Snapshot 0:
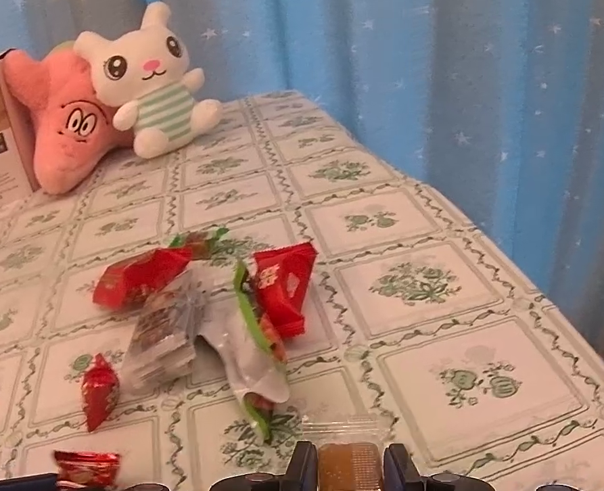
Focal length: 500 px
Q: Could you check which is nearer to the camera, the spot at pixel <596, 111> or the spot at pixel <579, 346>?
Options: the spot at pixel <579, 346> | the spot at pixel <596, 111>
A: the spot at pixel <579, 346>
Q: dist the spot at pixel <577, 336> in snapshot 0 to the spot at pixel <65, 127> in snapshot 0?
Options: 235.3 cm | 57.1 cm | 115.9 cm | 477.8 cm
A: 57.1 cm
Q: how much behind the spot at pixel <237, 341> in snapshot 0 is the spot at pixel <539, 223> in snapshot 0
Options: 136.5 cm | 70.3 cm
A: 70.3 cm
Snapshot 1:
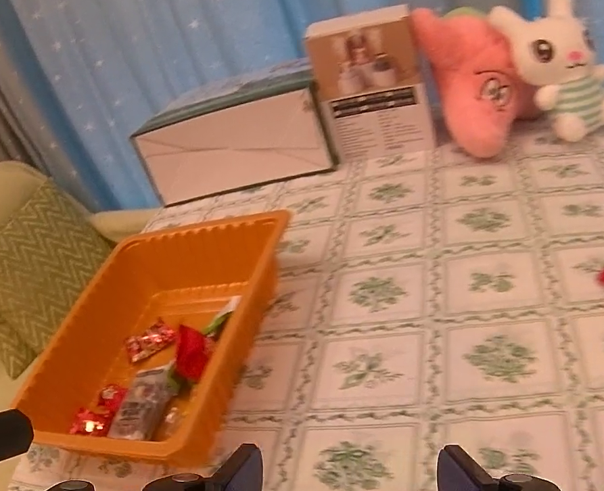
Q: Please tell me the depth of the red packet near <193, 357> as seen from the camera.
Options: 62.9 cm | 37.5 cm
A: 37.5 cm
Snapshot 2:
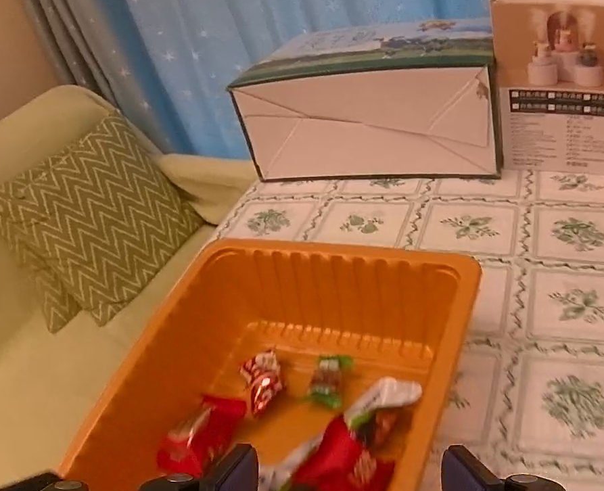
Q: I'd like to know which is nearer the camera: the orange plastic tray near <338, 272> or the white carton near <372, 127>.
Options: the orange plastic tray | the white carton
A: the orange plastic tray
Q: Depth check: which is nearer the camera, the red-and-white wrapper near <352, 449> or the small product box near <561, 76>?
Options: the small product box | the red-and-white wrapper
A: the red-and-white wrapper
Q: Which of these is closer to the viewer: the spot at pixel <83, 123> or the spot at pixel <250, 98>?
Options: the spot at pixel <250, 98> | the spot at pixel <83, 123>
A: the spot at pixel <250, 98>
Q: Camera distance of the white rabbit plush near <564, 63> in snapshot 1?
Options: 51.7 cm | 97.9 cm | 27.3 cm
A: 51.7 cm
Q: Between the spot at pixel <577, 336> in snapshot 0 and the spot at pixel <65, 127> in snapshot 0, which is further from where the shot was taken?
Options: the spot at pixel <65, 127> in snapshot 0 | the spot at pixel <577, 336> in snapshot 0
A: the spot at pixel <65, 127> in snapshot 0
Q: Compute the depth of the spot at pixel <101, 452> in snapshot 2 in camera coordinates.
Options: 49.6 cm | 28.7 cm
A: 28.7 cm
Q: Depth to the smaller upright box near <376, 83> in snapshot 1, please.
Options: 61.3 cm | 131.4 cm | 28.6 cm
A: 61.3 cm
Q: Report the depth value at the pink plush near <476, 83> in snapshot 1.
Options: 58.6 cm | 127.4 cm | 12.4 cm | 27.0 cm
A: 58.6 cm
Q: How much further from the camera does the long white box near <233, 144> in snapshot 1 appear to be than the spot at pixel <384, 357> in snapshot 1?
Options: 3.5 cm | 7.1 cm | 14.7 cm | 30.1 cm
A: 30.1 cm
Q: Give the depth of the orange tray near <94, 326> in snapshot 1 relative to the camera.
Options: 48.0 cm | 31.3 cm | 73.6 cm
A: 48.0 cm
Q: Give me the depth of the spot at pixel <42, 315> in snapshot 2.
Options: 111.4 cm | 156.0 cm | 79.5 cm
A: 111.4 cm
